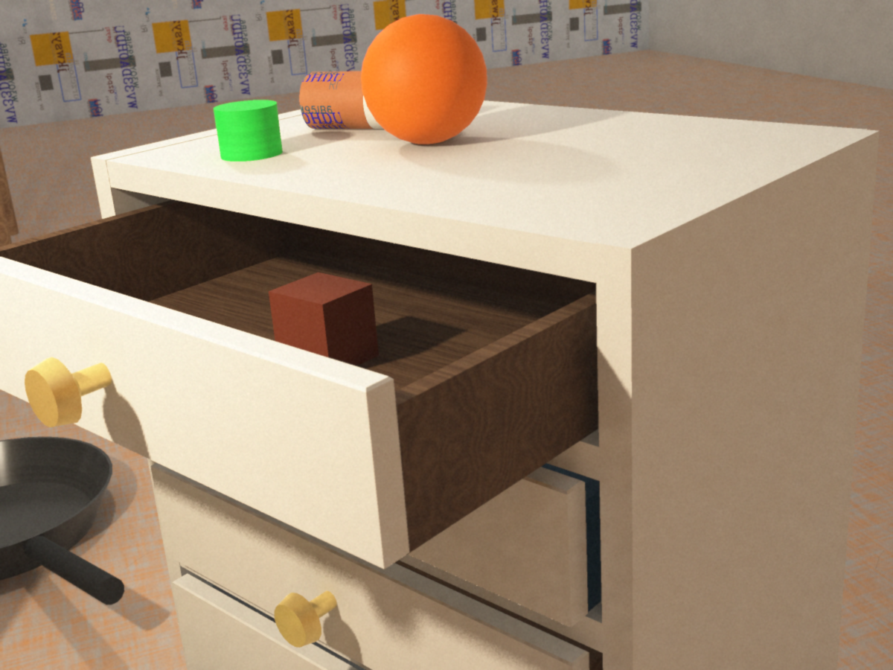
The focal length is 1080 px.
For this image, determine the depth of the ball at (x=424, y=79). 0.541 m from the camera.
How far does the camera sit from the cylinder at (x=248, y=130)? The cylinder at (x=248, y=130) sits about 0.566 m away.
How far do you reckon the spot at (x=43, y=441) is from the block at (x=327, y=317)? 0.792 m or so.
